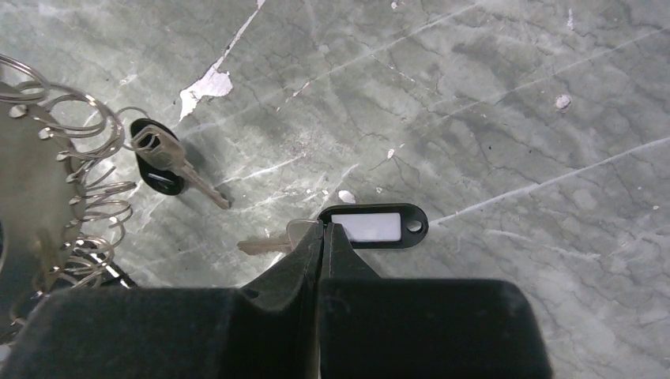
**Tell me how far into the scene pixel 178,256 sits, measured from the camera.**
0.190 metres

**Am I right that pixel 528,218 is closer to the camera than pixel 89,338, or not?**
nope

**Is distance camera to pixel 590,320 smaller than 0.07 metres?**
nope

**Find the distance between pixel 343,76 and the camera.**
0.145 metres

